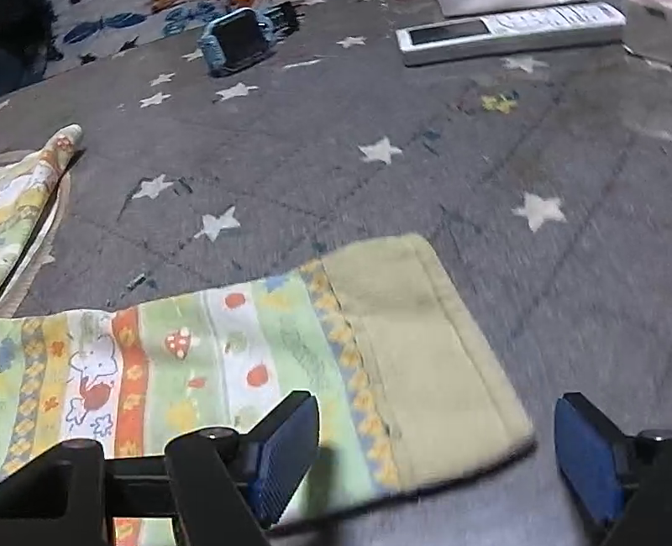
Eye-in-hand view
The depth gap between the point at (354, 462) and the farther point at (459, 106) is 0.161 m.
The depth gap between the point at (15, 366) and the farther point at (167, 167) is 0.116 m.
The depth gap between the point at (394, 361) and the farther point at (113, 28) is 1.494 m.
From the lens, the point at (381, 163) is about 0.302 m away.
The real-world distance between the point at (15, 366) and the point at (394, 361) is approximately 0.158 m.
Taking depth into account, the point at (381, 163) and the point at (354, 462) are 0.169 m apart.
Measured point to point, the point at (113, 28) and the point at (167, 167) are 1.601 m apart.
